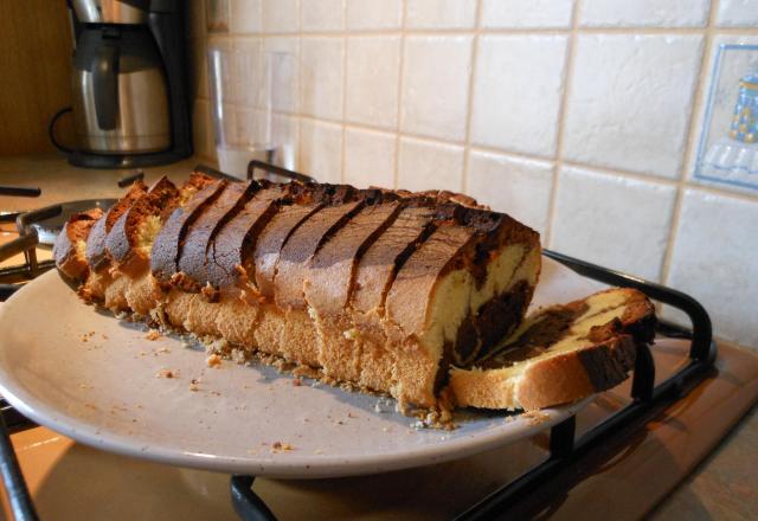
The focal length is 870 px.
the sliced cake loaf at (x=326, y=277) how wide Probably around 96mm.
The clear glass container at (x=246, y=107) from the sliced cake loaf at (x=326, y=277), distance? Estimated: 418mm.
So which is further, the clear glass container at (x=246, y=107) or the sliced cake loaf at (x=326, y=277)? I think the clear glass container.
